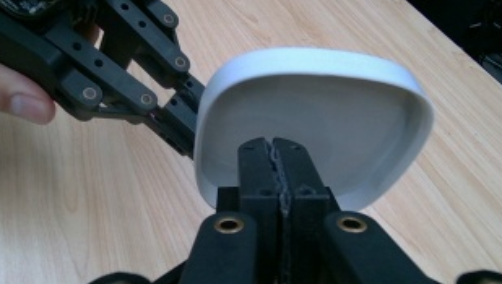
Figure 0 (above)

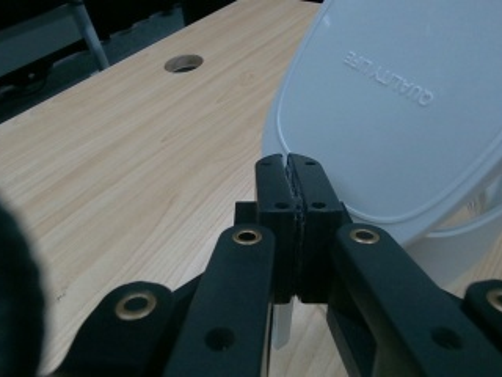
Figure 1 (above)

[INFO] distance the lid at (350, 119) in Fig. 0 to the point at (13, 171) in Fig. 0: 24.8 cm
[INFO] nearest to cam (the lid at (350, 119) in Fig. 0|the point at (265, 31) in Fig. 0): The lid at (350, 119) in Fig. 0
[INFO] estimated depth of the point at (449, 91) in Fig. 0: 39.7 cm
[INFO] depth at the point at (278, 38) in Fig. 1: 45.6 cm
